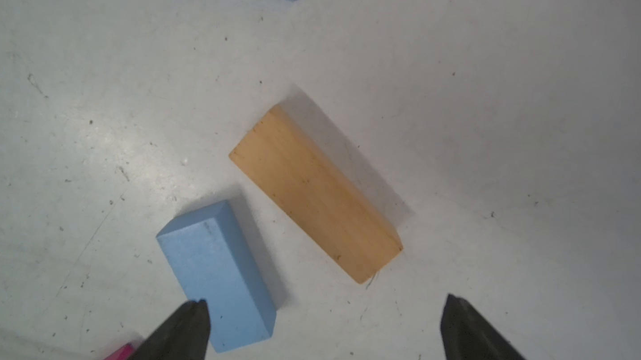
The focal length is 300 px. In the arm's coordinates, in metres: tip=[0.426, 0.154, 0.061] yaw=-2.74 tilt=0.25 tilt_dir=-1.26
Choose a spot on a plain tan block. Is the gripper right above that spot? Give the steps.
Plain tan block: pixel (314, 193)
Going straight down, the gripper lands at: (327, 261)
Offset right in the image ≈ -0.005 m
Offset up in the image ≈ 0.028 m
Image right, in the arm's axes = (cos(yaw), sin(yaw)) = (cos(-2.74), sin(-2.74)) = (-0.920, -0.391)
Image up, in the arm's axes = (-sin(yaw), cos(yaw)) = (0.391, -0.920)
Move = offset right * image right + offset up * image up = -0.005 * (-0.920, -0.391) + 0.028 * (0.391, -0.920) = (0.016, -0.024) m
Goal = tip + move = (0.426, 0.154) + (0.016, -0.024) = (0.442, 0.130) m
Distance to move = sqrt(0.016^2 + (-0.024)^2) = 0.029 m
Lined up (within 0.02 m)? 0.029 >= 0.02, so no
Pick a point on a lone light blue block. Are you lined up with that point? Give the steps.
Lone light blue block: pixel (221, 277)
Going straight down, the gripper lands at: (327, 261)
Offset right in the image ≈ -0.045 m
Offset up in the image ≈ -0.008 m
Image right, in the arm's axes = (cos(yaw), sin(yaw)) = (cos(-2.74), sin(-2.74)) = (-0.920, -0.391)
Image up, in the arm's axes = (-sin(yaw), cos(yaw)) = (0.391, -0.920)
Move = offset right * image right + offset up * image up = -0.045 * (-0.920, -0.391) + (-0.008) * (0.391, -0.920) = (0.038, 0.025) m
Goal = tip + move = (0.426, 0.154) + (0.038, 0.025) = (0.464, 0.179) m
Distance to move = sqrt(0.038^2 + 0.025^2) = 0.045 m
Lined up (within 0.02 m)? 0.045 >= 0.02, so no
